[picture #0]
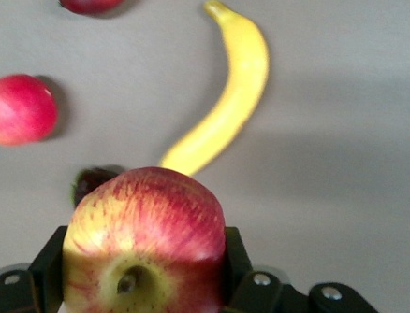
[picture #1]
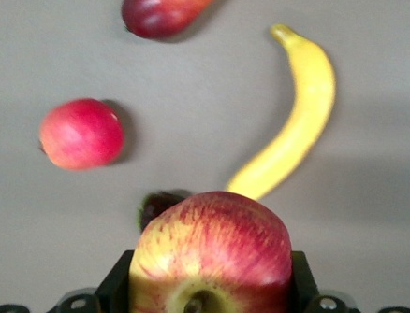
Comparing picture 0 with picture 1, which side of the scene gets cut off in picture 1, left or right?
right
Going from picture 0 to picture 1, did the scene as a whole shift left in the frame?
no
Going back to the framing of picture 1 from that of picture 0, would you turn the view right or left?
left
